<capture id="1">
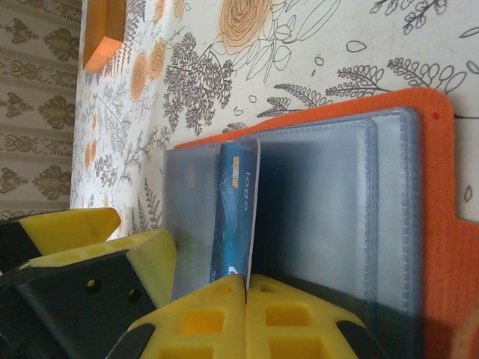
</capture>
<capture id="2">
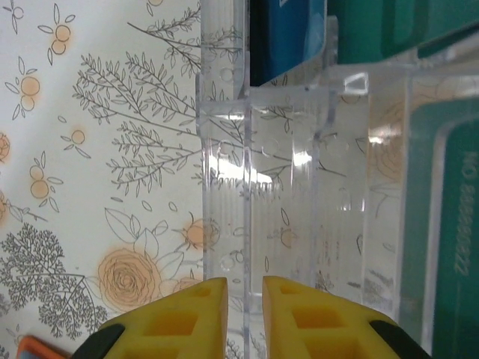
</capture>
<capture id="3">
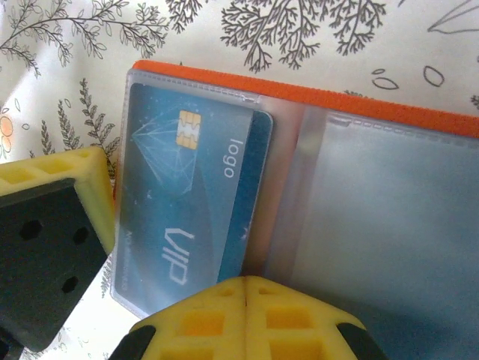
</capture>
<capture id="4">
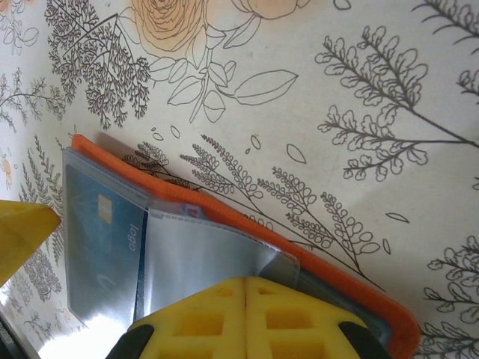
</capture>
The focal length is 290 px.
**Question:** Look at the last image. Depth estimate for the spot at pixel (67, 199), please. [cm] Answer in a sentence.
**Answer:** It's about 13.3cm away.

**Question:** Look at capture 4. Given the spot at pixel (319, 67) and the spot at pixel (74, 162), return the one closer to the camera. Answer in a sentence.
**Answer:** The spot at pixel (319, 67) is closer.

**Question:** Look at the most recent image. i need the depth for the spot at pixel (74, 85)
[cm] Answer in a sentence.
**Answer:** The depth is 14.1cm.

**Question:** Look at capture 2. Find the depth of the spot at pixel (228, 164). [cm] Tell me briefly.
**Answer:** About 15.3cm from the camera.

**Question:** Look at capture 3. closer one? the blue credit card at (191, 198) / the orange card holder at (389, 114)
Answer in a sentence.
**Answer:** That would be the orange card holder.

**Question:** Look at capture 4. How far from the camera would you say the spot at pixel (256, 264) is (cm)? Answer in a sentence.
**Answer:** I'd estimate 8.8cm.

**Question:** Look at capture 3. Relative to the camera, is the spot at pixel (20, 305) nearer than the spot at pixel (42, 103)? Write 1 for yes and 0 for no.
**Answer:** 1

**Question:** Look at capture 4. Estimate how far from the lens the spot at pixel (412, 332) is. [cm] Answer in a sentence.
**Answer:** The spot at pixel (412, 332) sits about 7.0cm away.

